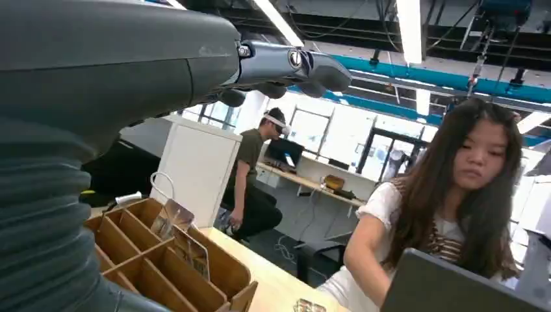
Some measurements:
Find how much deeper the spot at pixel (297, 39) is than the spot at pixel (141, 218) in this image.
Answer:
Around 136.7 inches
What depth does the camera see the spot at pixel (137, 251) at?
Answer:
Around 11.1 inches
Depth of the spot at pixel (190, 245) from the viewer?
Answer:
Around 10.4 inches
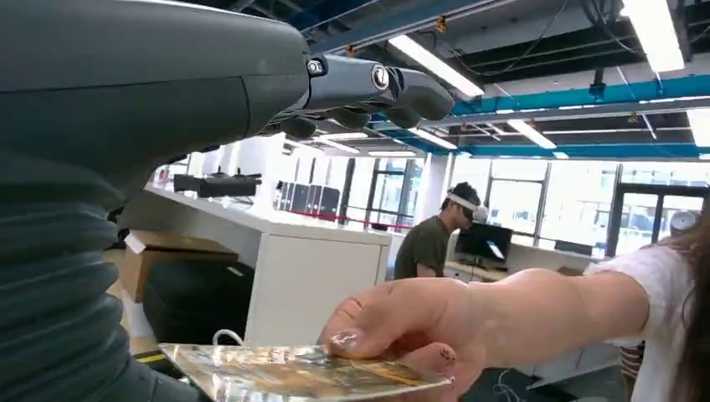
What depth does the camera see the spot at pixel (236, 193) at?
Answer:
Around 33.9 inches
